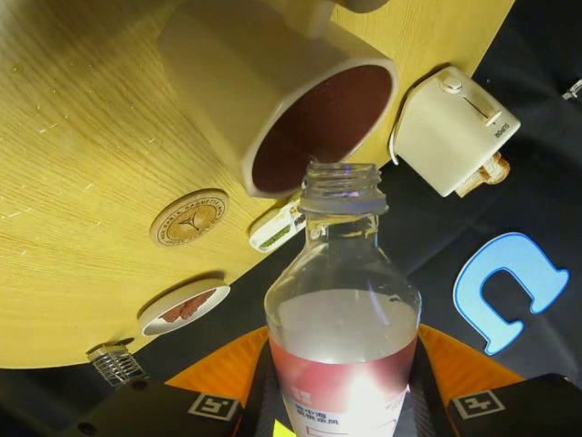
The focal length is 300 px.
**The round wooden coaster at x=190, y=216: how much farther than the surface at x=243, y=75 (centimetres)? Leave out the unit.**
20.4

**distance from camera to the white cup at x=268, y=88 (centimetres)? Leave out the unit.**
7.8

**What's the depth to the surface at x=112, y=161 (centimetres)? Leave out the unit.**
17.8

**Now find how far the white cup at x=268, y=88 is from the round wooden coaster at x=190, y=216. Report lengths in centimetres. Leave out the unit.**
23.2

**How far off is the surface at x=350, y=397 from whoever took this picture (centimetres)? Leave out the unit.**
9.3

**I'd like the distance from the camera to the surface at x=332, y=268. Report lengths in centimetres. Leave out the unit.**
10.0

**The surface at x=396, y=293 is how far from the surface at x=344, y=334 (centimetres)? Leave out the unit.**
2.5

